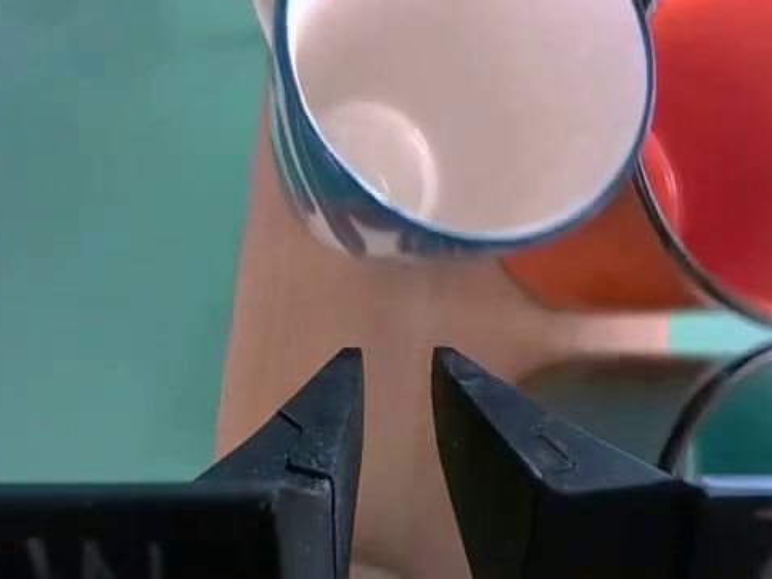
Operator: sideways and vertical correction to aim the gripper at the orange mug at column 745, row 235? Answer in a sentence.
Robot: Shift 13.7 centimeters to the right and 0.6 centimeters up.
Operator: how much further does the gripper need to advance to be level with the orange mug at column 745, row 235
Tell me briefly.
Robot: 9.5 centimeters or so.
